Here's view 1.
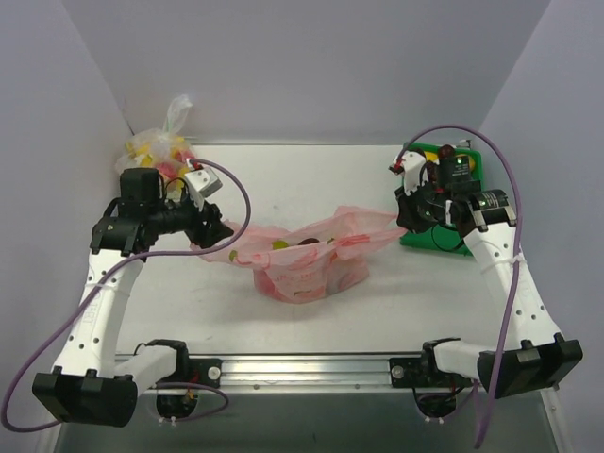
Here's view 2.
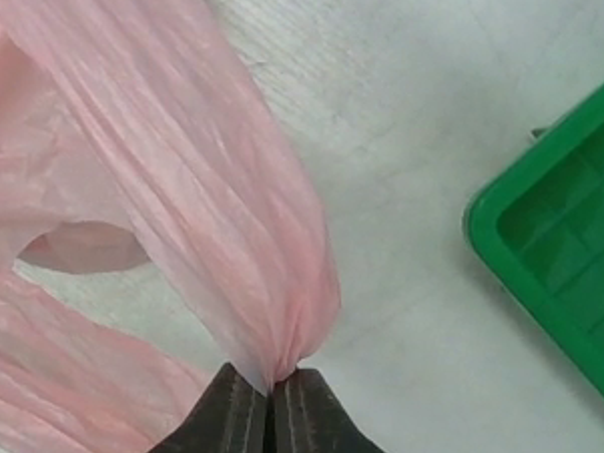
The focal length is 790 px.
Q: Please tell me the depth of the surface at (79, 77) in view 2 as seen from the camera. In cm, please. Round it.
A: Roughly 14 centimeters.
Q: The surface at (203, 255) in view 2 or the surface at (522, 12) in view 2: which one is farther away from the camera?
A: The surface at (522, 12) in view 2.
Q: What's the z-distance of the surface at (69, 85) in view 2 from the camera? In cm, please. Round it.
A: Roughly 14 centimeters.
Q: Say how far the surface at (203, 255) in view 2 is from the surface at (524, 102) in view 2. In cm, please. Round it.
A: Roughly 29 centimeters.
